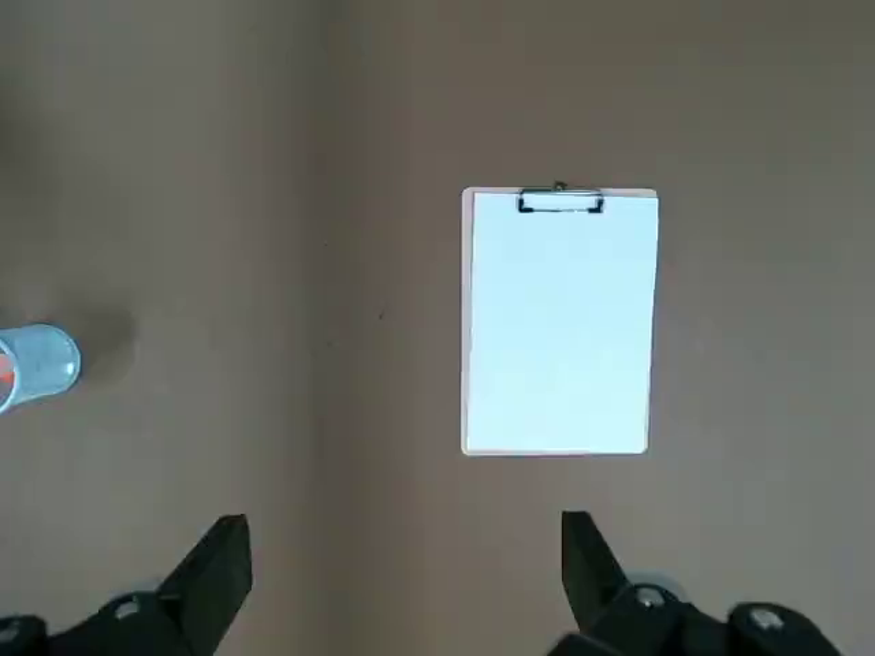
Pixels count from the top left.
> How long is the clipboard from one end to the other? I need it in cm.
It measures roughly 31.4 centimetres.
> How wide must the gripper open to fit around the clipboard? I need it in cm.
It's about 22.2 centimetres across.
> If I drew a straight line from the blue cup located at (x=41, y=361) to the clipboard located at (x=557, y=256), how long would it be? I need it in cm.
Straight line: 56.3 centimetres.
> camera to the clipboard distance pls
I need it in cm.
The clipboard sits about 60.4 centimetres away.
